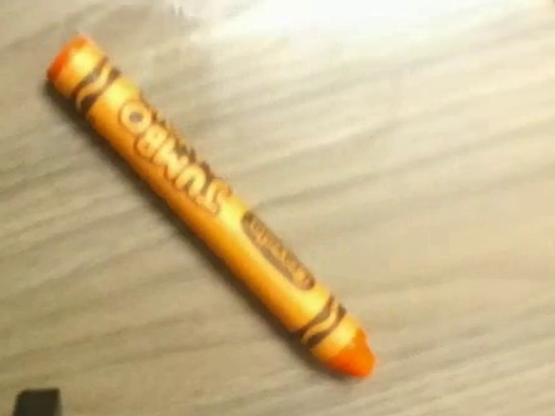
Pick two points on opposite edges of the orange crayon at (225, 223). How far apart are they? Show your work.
Actual size ≈ 12.0 cm
Edges: (61, 51), (369, 374)
Size in pixels = √((369 − 61)² + (374 − 51)²) = 446 px
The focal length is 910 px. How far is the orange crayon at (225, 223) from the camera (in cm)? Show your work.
Distance = focal length × actual size / size in pixels = 910 × 12.0 / 446 = 24.5 cm
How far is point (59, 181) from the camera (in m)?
0.255
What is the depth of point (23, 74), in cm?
25.1
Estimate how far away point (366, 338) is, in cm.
25.4
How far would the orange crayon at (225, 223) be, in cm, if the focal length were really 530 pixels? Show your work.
Distance = focal length × actual size / size in pixels = 530 × 12.0 / 446 = 14.3 cm
